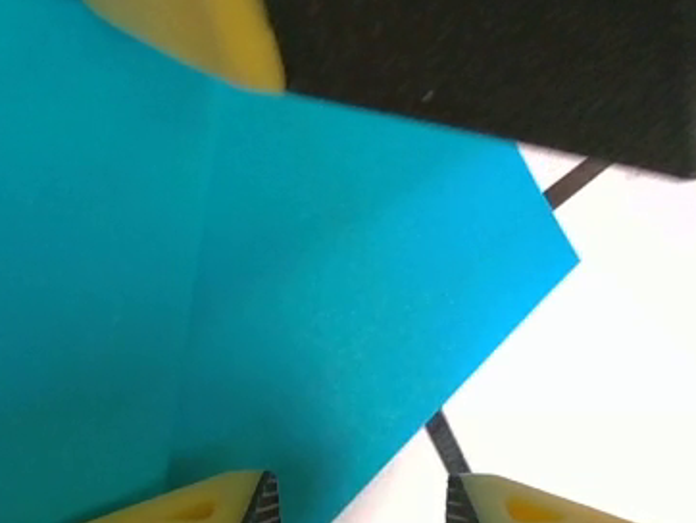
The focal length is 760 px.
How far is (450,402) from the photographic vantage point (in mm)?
120

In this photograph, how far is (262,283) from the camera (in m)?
0.102

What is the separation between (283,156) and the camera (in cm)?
10.3

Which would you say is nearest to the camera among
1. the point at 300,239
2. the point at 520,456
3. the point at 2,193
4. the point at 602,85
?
the point at 602,85

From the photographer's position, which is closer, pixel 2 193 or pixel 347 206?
pixel 2 193

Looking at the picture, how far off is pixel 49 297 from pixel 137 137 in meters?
0.022

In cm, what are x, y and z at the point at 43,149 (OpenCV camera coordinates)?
(-3.5, -1.3, 8.6)

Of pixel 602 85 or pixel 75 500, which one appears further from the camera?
pixel 75 500

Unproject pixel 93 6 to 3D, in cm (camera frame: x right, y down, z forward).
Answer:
(-2.8, -2.8, 8.3)

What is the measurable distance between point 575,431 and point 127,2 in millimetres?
104

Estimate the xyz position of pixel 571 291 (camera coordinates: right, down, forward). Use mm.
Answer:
(39, 5, 134)

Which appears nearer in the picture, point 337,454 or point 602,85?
point 602,85

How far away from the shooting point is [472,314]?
0.399 feet

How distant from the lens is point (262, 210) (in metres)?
0.101

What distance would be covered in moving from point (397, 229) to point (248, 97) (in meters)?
0.030

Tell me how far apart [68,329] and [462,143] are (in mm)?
64

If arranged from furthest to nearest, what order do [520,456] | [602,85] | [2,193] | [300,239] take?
[520,456] > [300,239] > [2,193] > [602,85]

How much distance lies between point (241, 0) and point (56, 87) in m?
0.038

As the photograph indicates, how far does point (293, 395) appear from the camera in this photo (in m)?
0.105

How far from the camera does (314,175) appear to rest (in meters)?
0.105

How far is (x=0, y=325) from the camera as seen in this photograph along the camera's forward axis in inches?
3.36

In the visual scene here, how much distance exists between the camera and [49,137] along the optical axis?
87mm
